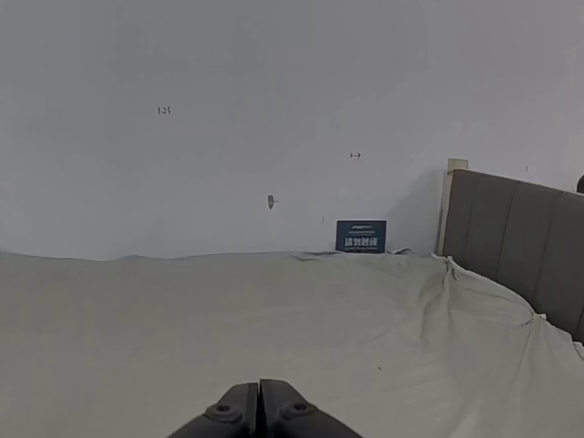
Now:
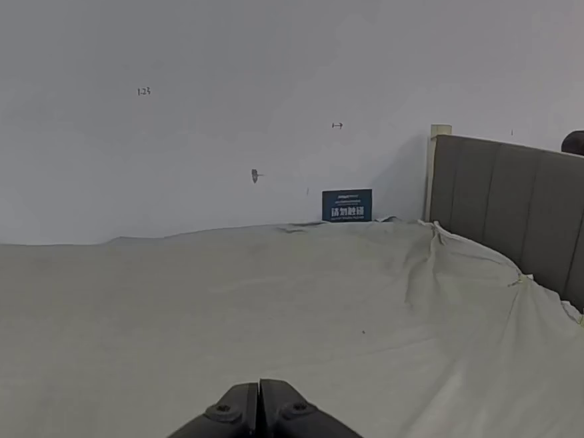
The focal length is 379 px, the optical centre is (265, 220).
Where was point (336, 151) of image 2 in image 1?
[352, 181]
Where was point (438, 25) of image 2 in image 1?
[458, 58]
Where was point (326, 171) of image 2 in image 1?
[341, 200]
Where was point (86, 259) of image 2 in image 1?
[96, 276]
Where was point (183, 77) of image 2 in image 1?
[204, 99]
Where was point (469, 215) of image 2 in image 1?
[482, 251]
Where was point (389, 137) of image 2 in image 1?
[405, 169]
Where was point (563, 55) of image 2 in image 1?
[578, 92]
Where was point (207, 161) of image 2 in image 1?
[223, 184]
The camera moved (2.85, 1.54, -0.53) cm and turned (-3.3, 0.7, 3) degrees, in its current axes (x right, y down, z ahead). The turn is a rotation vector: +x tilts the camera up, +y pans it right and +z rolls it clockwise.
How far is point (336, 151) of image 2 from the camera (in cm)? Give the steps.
Same point in image 1: (352, 181)
Lens distortion: small
Without the rotation = (352, 181) rotated by (3.3, -0.7, -3) degrees = (345, 155)
Parallax in x = 345 − 336 = 9 px, too small to triangulate
Estimated depth ≈ 120.4 cm
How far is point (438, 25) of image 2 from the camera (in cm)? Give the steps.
Same point in image 1: (458, 58)
Lens distortion: too large to triangulate
Estimated depth ≈ 112.1 cm
